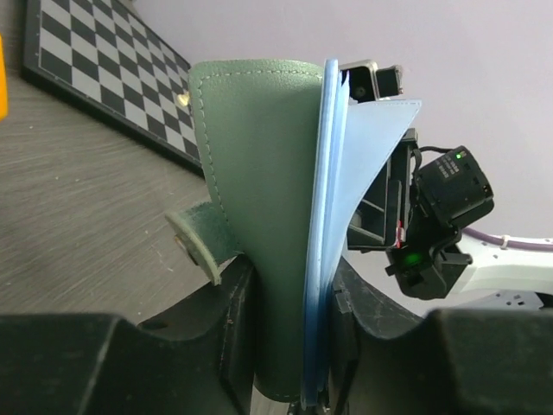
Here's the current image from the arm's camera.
(1) How far from the camera would you say the point at x=350, y=231 is?
1: 13.6 cm
2: 23.3 cm
Solution: 2
(2) Checking: how far is the point at x=361, y=79 from my camera right now?
1: 62.5 cm
2: 128.7 cm
3: 30.3 cm
Solution: 3
(3) depth check: the point at x=222, y=392 vs the point at x=197, y=237, which is farther
1: the point at x=222, y=392
2: the point at x=197, y=237
Solution: 2
(4) What's the z-distance of the point at x=3, y=195 from the camera?
1: 31.4 cm
2: 52.4 cm
Solution: 1
(5) distance from camera to the point at x=548, y=60?
1: 34.2 cm
2: 123.0 cm
3: 64.9 cm
Solution: 3
